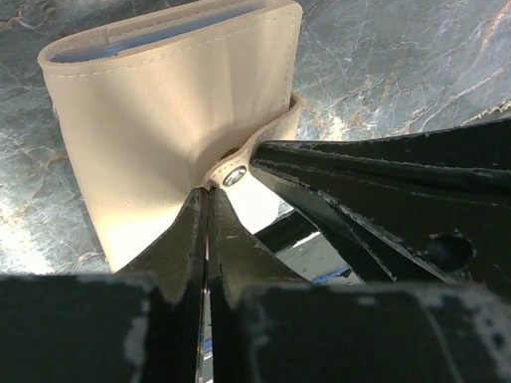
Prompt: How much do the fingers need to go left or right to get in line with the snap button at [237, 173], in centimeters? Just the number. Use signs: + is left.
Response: -1.0

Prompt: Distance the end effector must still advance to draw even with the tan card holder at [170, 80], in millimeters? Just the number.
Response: 8

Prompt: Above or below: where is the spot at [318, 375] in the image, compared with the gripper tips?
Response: below

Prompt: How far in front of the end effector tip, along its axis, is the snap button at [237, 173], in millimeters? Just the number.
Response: 7

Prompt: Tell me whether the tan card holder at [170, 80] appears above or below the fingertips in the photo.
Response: above

